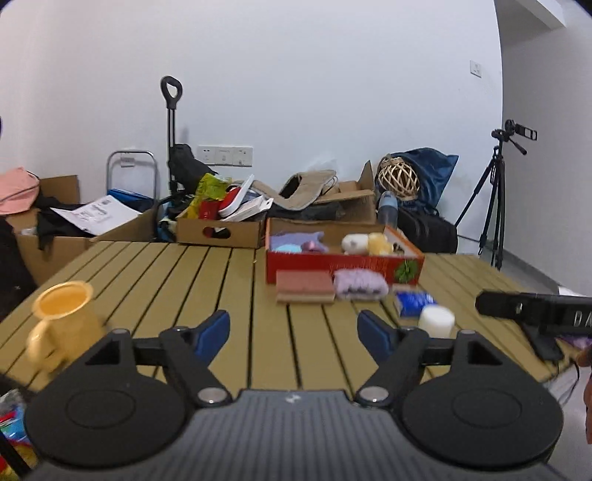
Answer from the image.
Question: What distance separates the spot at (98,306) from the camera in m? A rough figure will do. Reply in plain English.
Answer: It's about 0.39m away.

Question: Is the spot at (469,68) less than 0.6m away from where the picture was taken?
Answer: nope

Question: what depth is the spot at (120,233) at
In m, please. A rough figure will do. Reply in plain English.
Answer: 0.77m.

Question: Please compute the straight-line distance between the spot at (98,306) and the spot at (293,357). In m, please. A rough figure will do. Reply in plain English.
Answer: They're about 0.35m apart.

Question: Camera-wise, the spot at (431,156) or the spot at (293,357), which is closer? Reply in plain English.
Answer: The spot at (293,357) is closest.

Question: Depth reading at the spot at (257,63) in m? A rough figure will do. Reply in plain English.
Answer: Around 1.05m.

